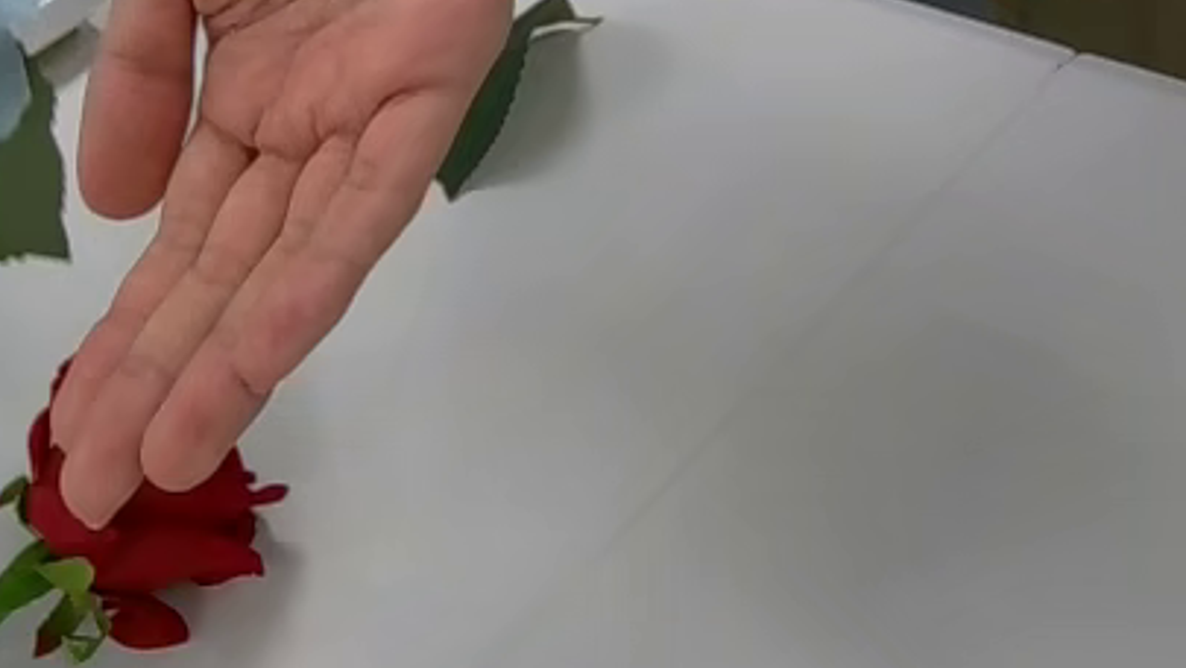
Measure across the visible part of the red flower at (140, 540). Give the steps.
Real size ≈ 6.9 cm
Opposite edges: (27, 516), (262, 567)
Size in pixels = √((262 - 27)² + (567 - 516)²) = 240 px
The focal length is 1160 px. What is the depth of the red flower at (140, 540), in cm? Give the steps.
Distance from the camera = focal length × real size / size in pixels = 1160 × 6.9 / 240 = 33.4 cm
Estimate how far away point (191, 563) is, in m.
0.333
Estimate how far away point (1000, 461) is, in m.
0.313
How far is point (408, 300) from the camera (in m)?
0.426
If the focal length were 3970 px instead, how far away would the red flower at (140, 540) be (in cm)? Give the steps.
Distance from the camera = focal length × real size / size in pixels = 3970 × 6.9 / 240 = 114.1 cm
